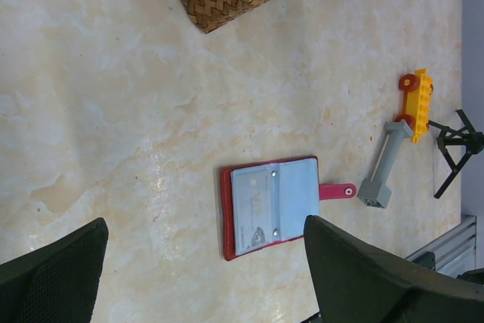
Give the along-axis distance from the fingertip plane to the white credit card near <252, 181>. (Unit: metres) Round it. 0.16 m ahead.
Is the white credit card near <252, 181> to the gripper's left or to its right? That's right.
